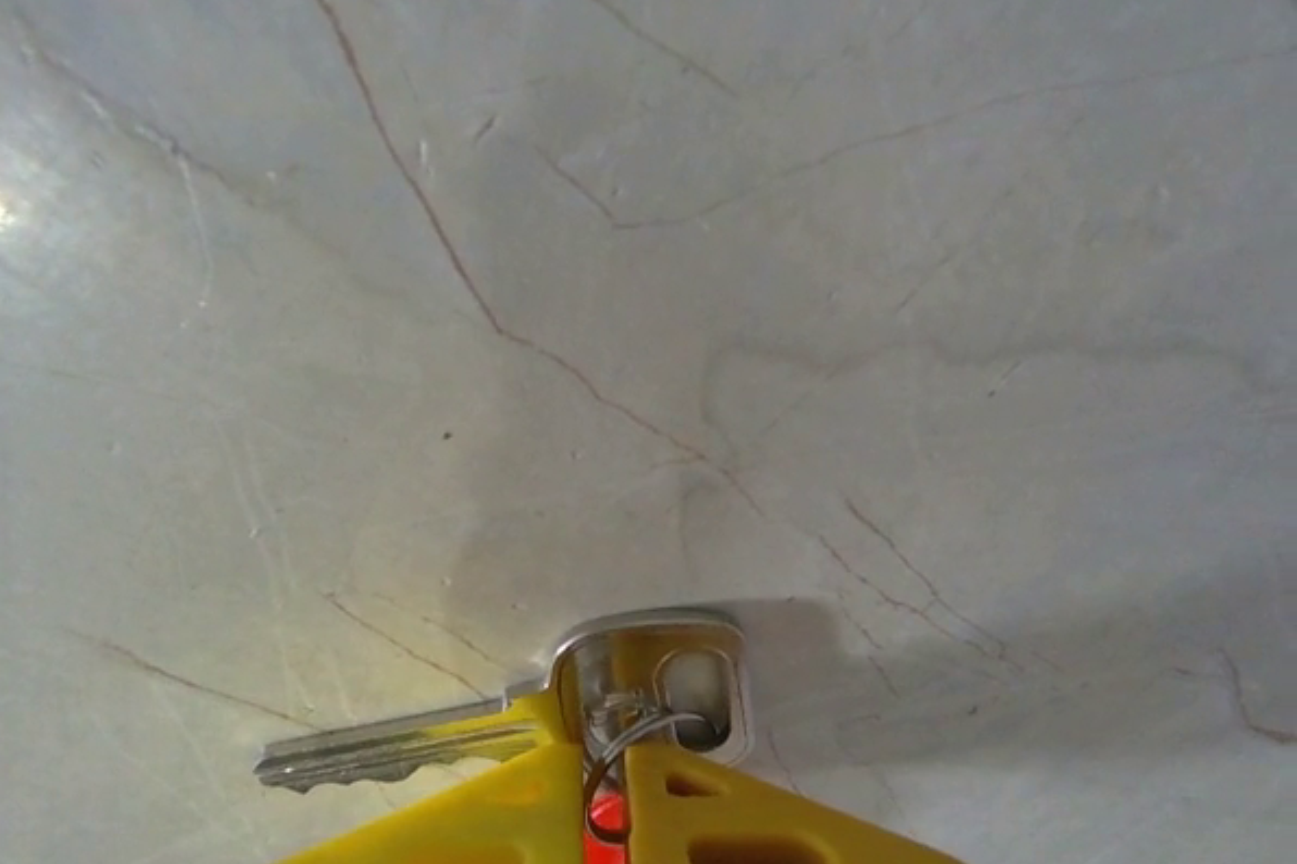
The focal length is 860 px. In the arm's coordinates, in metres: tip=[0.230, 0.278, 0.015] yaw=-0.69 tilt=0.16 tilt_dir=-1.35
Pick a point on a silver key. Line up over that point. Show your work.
Silver key: pixel (427, 745)
Spot straight below the gripper: (598, 761)
Offset right in the picture ≈ -0.018 m
Offset up in the picture ≈ 0.006 m
Picture right, in the arm's axes = (cos(yaw), sin(yaw)) = (cos(-0.69), sin(-0.69)) = (0.771, -0.637)
Picture up, in the arm's axes = (-sin(yaw), cos(yaw)) = (0.637, 0.771)
Move = offset right * picture right + offset up * picture up = -0.018 * (0.771, -0.637) + 0.006 * (0.637, 0.771) = (-0.010, 0.016) m
Target = tip + move = (0.230, 0.278) + (-0.010, 0.016) = (0.220, 0.294) m
Distance to move = sqrt((-0.010)^2 + 0.016^2) = 0.019 m
Lined up already (within 0.02 m)? 0.019 < 0.02, so yes
